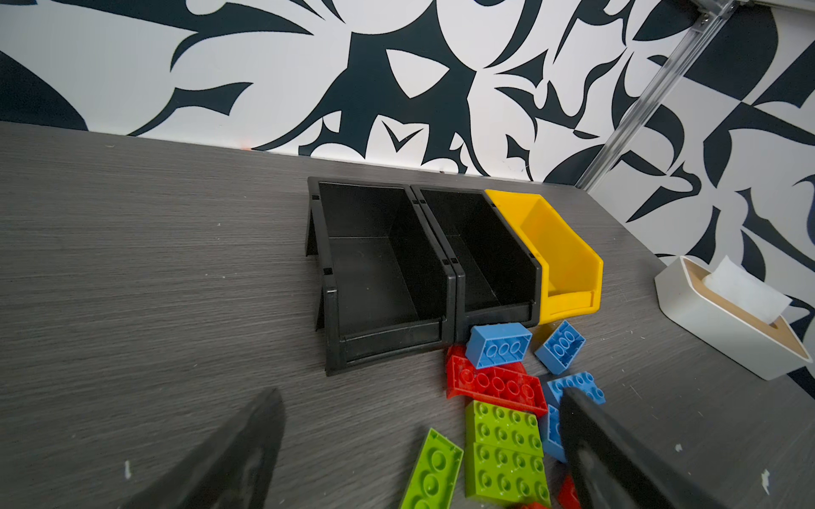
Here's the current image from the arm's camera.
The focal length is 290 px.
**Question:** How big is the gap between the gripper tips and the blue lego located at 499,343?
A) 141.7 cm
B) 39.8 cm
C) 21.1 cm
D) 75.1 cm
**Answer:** C

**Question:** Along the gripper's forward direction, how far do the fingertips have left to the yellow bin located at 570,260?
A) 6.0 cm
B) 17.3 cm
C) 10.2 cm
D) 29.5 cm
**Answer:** D

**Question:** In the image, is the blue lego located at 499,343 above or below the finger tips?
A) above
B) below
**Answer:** A

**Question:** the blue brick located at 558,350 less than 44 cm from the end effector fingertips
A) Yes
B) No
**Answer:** A

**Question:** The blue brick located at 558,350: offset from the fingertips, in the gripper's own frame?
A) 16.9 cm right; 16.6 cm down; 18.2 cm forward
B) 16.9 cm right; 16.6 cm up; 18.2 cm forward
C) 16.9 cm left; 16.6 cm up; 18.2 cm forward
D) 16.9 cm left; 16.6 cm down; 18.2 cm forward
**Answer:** A

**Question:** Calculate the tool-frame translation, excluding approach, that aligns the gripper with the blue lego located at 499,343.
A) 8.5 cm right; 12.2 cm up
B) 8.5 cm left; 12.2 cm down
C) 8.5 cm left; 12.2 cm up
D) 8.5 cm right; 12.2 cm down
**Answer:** D

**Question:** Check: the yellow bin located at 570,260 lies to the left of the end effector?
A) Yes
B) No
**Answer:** B

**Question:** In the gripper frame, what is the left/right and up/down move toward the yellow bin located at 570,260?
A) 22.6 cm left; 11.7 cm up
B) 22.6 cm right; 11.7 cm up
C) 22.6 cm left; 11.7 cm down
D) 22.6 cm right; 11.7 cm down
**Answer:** D

